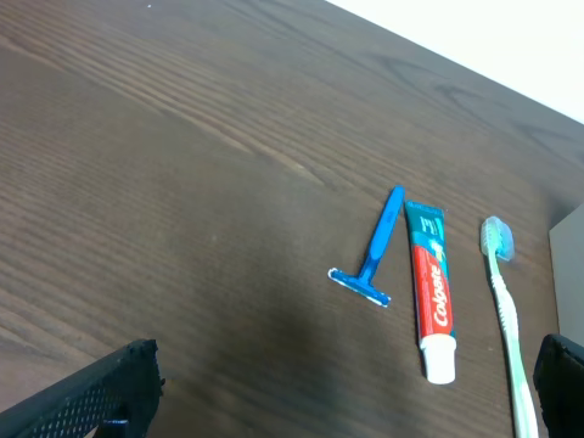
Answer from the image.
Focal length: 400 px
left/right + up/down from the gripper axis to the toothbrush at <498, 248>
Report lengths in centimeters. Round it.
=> The in-plane displacement from the gripper axis to the toothbrush at <498, 248> amounts to 13 centimeters to the right and 9 centimeters down.
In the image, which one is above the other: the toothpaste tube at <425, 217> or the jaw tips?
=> In the image, the toothpaste tube at <425, 217> is above the jaw tips.
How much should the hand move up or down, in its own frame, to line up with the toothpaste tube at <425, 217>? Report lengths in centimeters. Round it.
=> The gripper's vertical error to the toothpaste tube at <425, 217>, expressed in its own frame, is 6 centimeters down.
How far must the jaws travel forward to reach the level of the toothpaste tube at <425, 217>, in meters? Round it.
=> The fingertips would draw even with the toothpaste tube at <425, 217> after a forward move of 0.21 meters.
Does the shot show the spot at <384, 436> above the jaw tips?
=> Nope.
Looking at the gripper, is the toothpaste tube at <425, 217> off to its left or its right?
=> Measured against the claw, the toothpaste tube at <425, 217> lies right.
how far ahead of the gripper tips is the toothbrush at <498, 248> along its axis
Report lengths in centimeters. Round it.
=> Moving straight along its axis, the tool tip reaches the level of the toothbrush at <498, 248> after 21 centimeters.
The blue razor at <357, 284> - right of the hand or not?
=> Yep
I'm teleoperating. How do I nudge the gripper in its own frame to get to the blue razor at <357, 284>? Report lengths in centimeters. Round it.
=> In the end effector's own frame, reaching the blue razor at <357, 284> takes a move of 1 centimeter to the right, 8 centimeters down and 15 centimeters forward.
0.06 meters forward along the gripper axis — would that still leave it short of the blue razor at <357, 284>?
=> Yep
